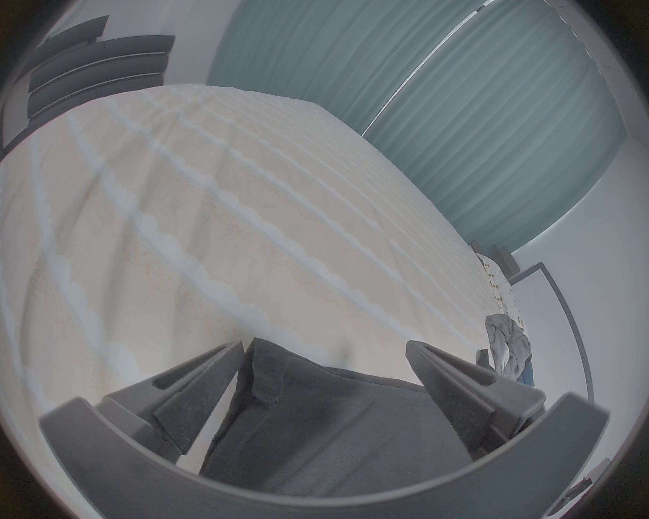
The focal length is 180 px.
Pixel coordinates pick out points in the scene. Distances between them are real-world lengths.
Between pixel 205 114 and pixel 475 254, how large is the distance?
62.66 inches

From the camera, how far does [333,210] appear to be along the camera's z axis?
253mm

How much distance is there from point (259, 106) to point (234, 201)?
1.318ft

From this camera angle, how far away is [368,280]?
213 mm

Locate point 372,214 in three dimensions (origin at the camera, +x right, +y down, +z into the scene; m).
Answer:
(0.089, -0.085, 0.322)

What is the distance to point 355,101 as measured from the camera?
964mm

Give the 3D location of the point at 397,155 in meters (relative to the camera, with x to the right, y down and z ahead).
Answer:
(0.525, -0.740, 1.108)

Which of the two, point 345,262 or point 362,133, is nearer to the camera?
point 345,262

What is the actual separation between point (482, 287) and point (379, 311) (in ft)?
2.72

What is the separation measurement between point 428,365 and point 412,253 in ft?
0.99

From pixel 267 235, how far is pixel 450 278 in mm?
460

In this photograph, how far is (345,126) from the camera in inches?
32.64

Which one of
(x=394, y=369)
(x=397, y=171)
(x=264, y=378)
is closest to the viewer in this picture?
(x=264, y=378)

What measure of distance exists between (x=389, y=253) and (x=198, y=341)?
269mm

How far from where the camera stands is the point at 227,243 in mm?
138

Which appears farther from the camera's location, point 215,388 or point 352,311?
point 352,311

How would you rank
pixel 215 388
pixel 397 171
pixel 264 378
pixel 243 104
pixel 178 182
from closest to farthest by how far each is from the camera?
pixel 215 388 < pixel 264 378 < pixel 178 182 < pixel 243 104 < pixel 397 171

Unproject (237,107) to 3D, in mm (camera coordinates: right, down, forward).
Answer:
(-194, -340, 295)

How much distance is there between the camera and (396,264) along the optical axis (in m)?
0.27

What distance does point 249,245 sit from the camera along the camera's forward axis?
0.15 metres

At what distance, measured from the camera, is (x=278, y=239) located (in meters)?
0.17

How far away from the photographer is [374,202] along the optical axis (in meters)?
0.36
